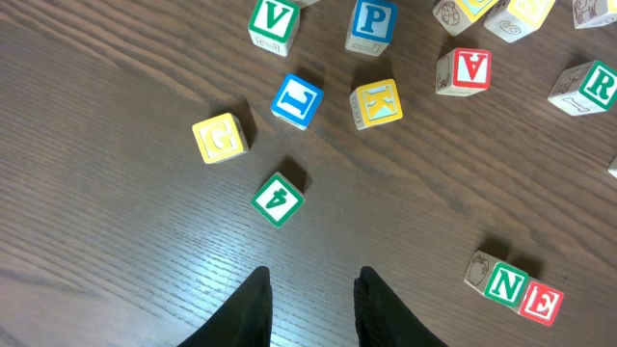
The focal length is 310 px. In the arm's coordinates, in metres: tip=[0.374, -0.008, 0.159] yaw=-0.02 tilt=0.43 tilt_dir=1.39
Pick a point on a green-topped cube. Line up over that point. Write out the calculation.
Green-topped cube: at (277, 201)
Where the gripper would land: (295, 213)
Gap right in the picture: about -0.013 m
Gap up in the picture: about 0.009 m
Picture right, in the arm's axes = (cos(yaw), sin(yaw)) = (cos(-0.02), sin(-0.02)) = (1.000, -0.020)
Picture up, in the arm's axes = (-sin(yaw), cos(yaw)) = (0.020, 1.000)
Move = gap right * picture right + gap up * picture up = -0.013 * (1.000, -0.020) + 0.009 * (0.020, 1.000) = (-0.013, 0.009) m
Target = tip + move = (0.374, -0.008) + (-0.013, 0.009) = (0.361, 0.001) m
Distance to move = sqrt((-0.013)^2 + 0.009^2) = 0.016 m
Lined up to begin with (within 0.02 m)? 0.016 < 0.02, so yes
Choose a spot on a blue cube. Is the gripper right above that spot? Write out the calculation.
Blue cube: at (299, 97)
Where the gripper would land: (295, 213)
Gap right in the picture: about 0.002 m
Gap up in the picture: about 0.085 m
Picture right, in the arm's axes = (cos(yaw), sin(yaw)) = (cos(-0.02), sin(-0.02)) = (1.000, -0.020)
Picture up, in the arm's axes = (-sin(yaw), cos(yaw)) = (0.020, 1.000)
Move = gap right * picture right + gap up * picture up = 0.002 * (1.000, -0.020) + 0.085 * (0.020, 1.000) = (0.004, 0.085) m
Target = tip + move = (0.374, -0.008) + (0.004, 0.085) = (0.378, 0.077) m
Distance to move = sqrt(0.004^2 + 0.085^2) = 0.085 m
Lined up (within 0.02 m)? 0.085 >= 0.02, so no
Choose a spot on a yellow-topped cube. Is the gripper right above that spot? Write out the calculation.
Yellow-topped cube: at (219, 135)
Where the gripper would land: (295, 213)
Gap right in the picture: about -0.055 m
Gap up in the picture: about 0.057 m
Picture right, in the arm's axes = (cos(yaw), sin(yaw)) = (cos(-0.02), sin(-0.02)) = (1.000, -0.020)
Picture up, in the arm's axes = (-sin(yaw), cos(yaw)) = (0.020, 1.000)
Move = gap right * picture right + gap up * picture up = -0.055 * (1.000, -0.020) + 0.057 * (0.020, 1.000) = (-0.054, 0.058) m
Target = tip + move = (0.374, -0.008) + (-0.054, 0.058) = (0.320, 0.050) m
Distance to move = sqrt((-0.054)^2 + 0.058^2) = 0.079 m
Lined up (within 0.02 m)? 0.079 >= 0.02, so no
